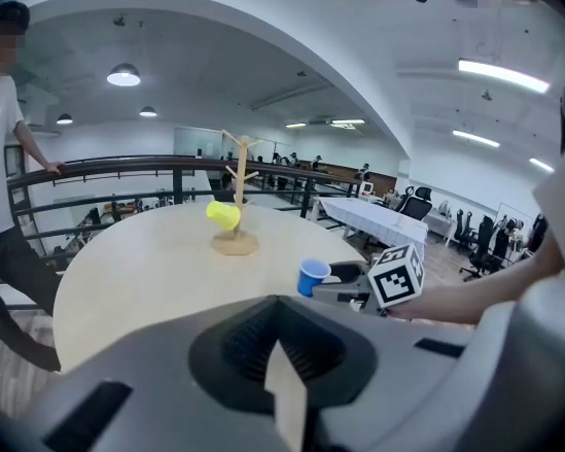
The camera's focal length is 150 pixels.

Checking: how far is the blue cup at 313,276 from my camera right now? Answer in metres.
approximately 0.3 meters
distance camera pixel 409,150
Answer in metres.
approximately 3.5 meters
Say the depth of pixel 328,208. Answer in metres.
approximately 1.3 meters
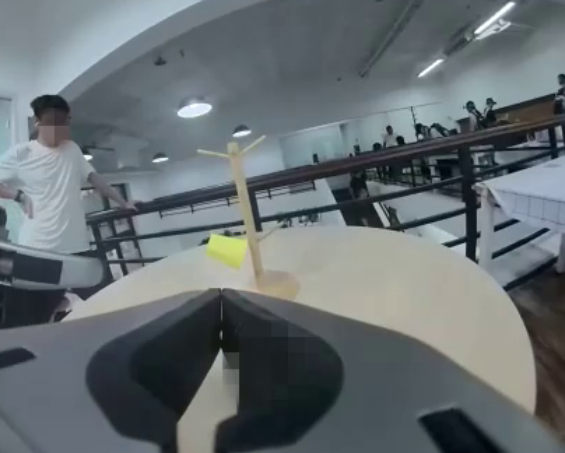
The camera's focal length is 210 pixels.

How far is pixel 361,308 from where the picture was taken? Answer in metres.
approximately 0.4 meters
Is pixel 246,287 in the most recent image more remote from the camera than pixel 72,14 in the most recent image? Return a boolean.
false
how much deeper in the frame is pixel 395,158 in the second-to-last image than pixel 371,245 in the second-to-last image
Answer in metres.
approximately 1.8 meters
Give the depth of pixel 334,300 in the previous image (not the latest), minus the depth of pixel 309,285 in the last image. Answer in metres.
-0.2 meters
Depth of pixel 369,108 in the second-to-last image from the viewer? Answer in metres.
approximately 1.8 meters
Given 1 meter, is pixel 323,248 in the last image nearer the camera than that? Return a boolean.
true
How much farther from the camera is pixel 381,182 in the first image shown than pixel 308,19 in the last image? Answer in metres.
2.2 meters
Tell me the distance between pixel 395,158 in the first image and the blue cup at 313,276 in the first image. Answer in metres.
approximately 5.9 meters
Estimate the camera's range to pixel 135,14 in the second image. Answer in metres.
approximately 0.7 meters
